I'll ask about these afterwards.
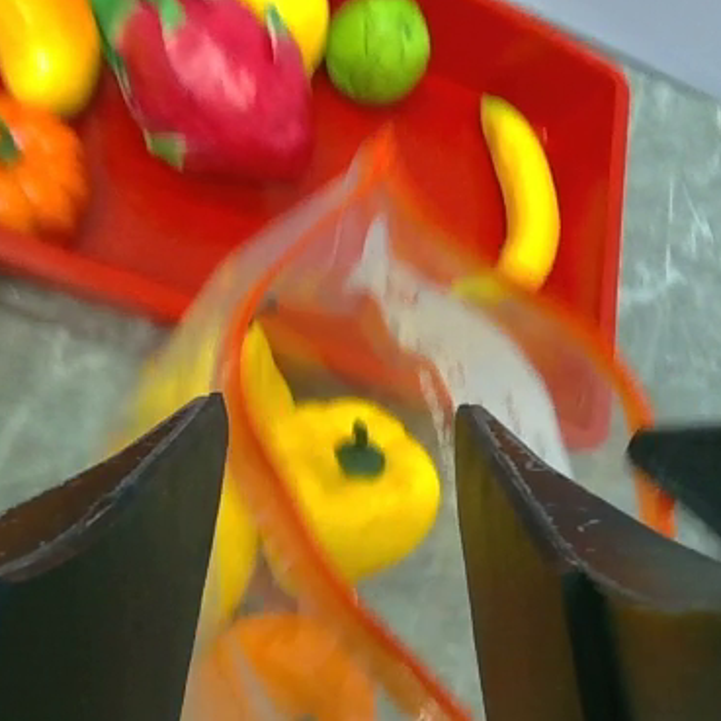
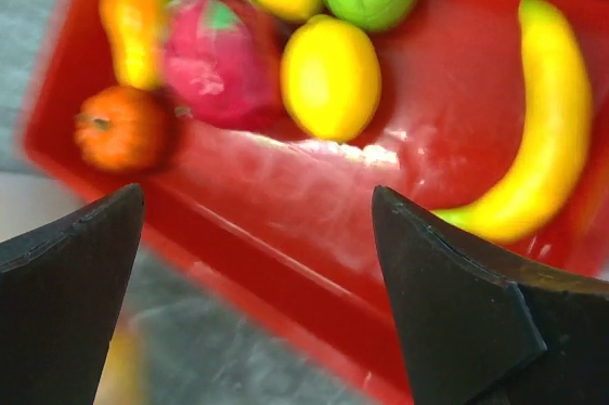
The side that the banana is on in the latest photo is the right.
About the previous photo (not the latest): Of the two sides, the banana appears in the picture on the right.
